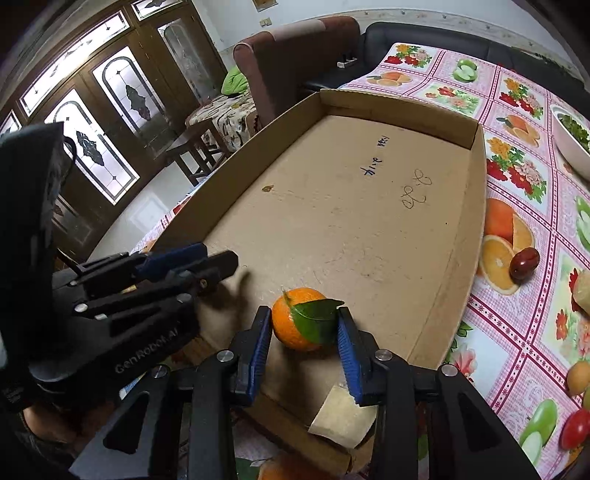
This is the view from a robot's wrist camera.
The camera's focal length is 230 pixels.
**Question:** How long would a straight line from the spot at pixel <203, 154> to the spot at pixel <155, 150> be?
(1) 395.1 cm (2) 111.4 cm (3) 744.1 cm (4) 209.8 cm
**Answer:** (2) 111.4 cm

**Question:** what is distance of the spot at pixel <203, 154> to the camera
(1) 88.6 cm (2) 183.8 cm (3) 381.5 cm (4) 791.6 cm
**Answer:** (2) 183.8 cm

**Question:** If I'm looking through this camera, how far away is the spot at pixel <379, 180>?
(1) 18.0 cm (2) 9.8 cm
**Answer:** (1) 18.0 cm

